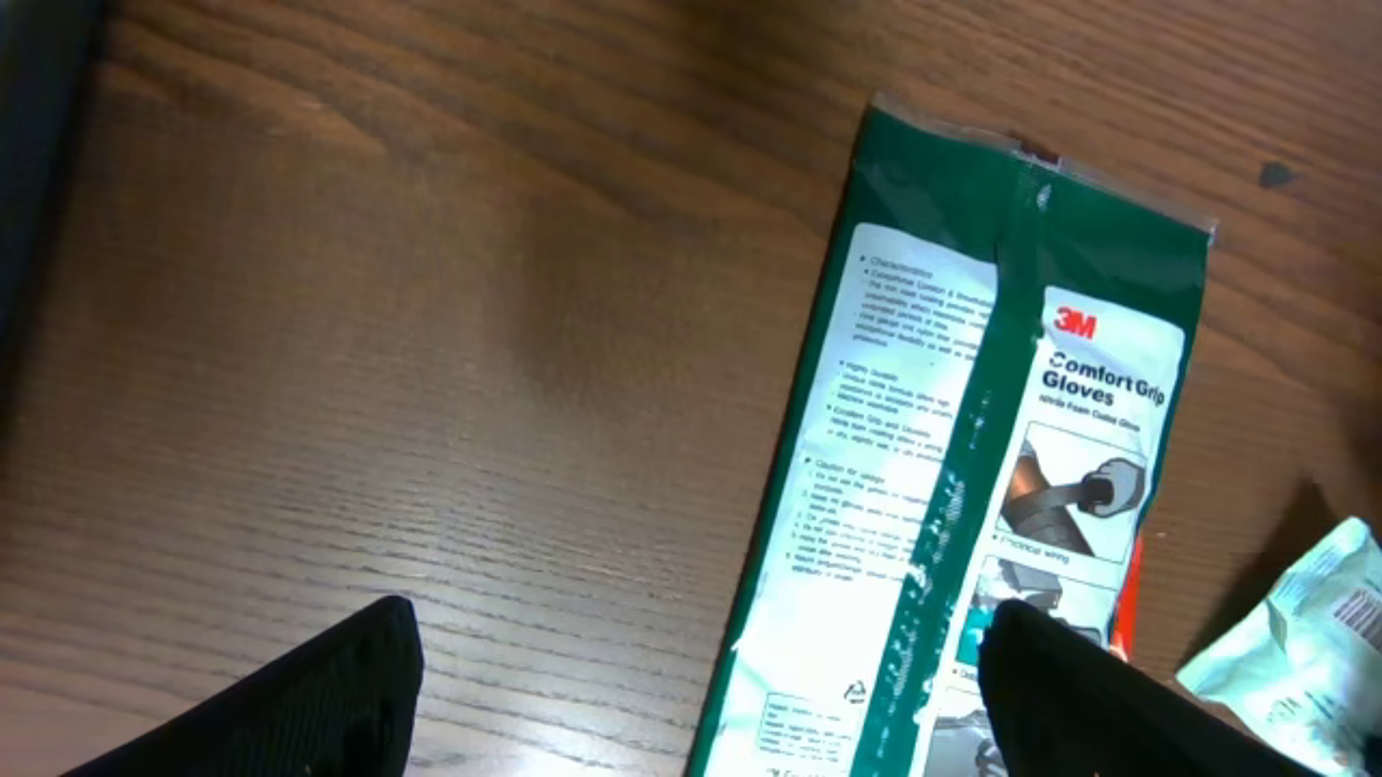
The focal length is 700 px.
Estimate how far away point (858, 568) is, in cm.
23.5
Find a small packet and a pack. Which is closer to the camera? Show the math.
Small packet: pixel (1288, 670), depth: about 26.6 cm
Pack: pixel (962, 488), depth: about 23.5 cm
Depths: 23.5 < 26.6
Closer to the camera: pack
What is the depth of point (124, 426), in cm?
20.4
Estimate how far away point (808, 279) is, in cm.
23.8
